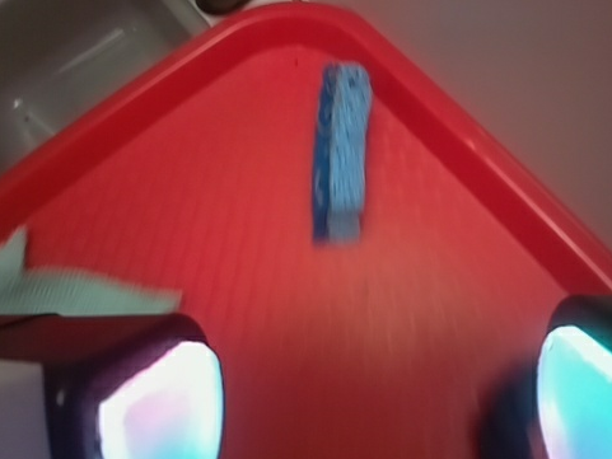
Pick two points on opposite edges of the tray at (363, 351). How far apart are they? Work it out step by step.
Physical size ≈ 25.7 cm
Edge pixels: (123, 89), (473, 426)
Size in pixels = √((473 − 123)² + (426 − 89)²) = 486 px
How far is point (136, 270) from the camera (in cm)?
21.6
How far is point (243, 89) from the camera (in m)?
0.26
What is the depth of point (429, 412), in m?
0.19
